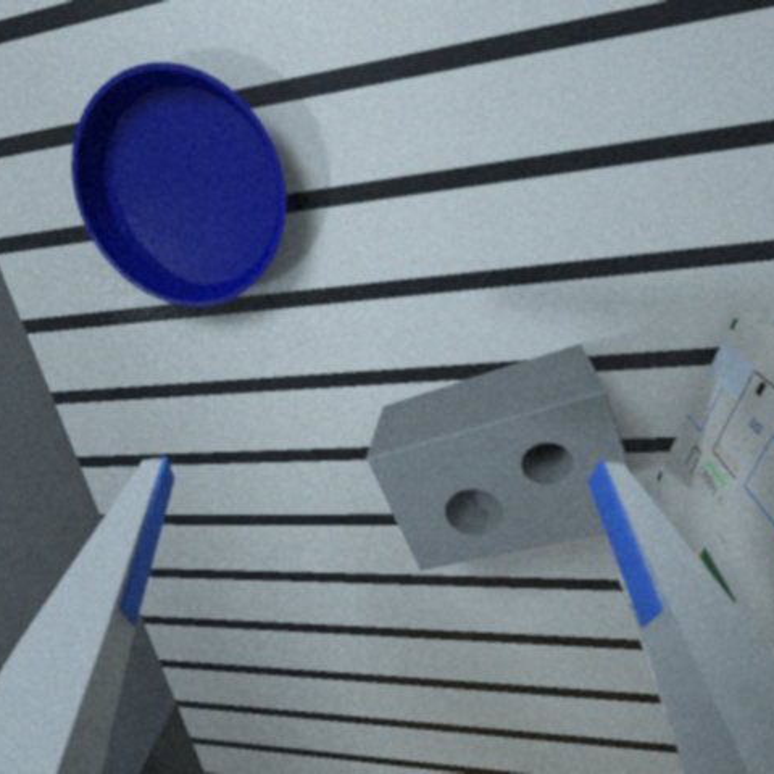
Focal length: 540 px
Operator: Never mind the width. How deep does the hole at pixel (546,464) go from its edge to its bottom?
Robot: 0.020 m
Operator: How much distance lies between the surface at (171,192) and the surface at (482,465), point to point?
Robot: 0.137 m
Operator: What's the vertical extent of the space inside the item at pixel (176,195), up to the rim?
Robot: 0.009 m
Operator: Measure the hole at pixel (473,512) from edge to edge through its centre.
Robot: 0.018 m
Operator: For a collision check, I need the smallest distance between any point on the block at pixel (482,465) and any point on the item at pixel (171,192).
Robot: 0.064 m
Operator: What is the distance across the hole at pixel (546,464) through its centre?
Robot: 0.015 m
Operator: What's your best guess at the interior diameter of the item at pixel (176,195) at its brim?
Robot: 0.070 m
